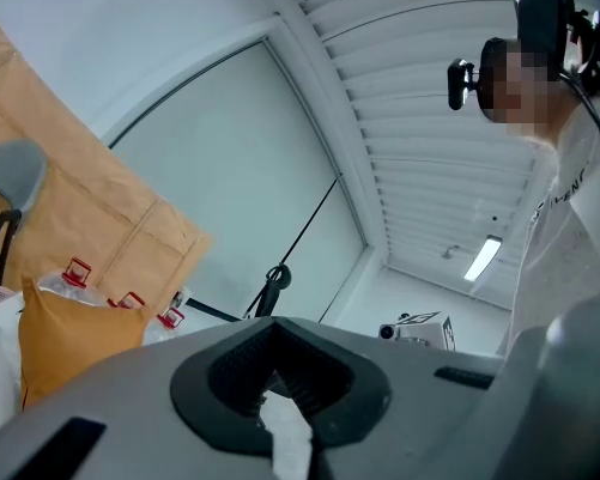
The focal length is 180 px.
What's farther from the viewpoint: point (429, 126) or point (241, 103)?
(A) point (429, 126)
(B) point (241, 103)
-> A
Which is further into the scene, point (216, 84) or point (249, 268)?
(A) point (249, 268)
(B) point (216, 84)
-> A
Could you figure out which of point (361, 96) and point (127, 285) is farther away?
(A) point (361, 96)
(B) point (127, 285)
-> A
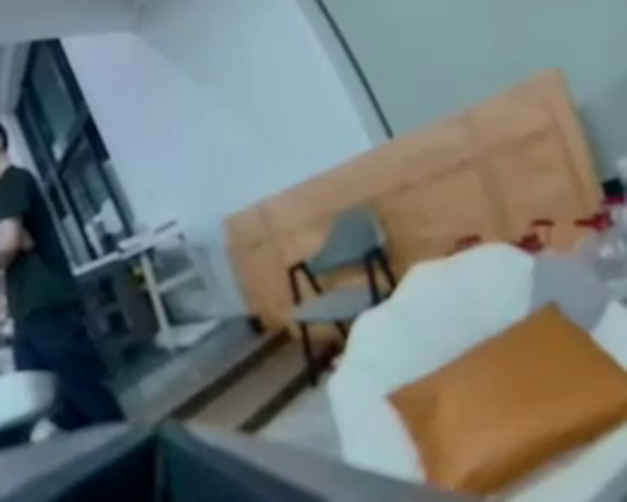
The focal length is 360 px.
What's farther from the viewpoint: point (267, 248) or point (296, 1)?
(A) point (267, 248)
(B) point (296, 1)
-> A
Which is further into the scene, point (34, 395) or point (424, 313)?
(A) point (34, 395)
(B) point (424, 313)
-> B
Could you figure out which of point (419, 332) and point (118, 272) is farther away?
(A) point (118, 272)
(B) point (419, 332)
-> A
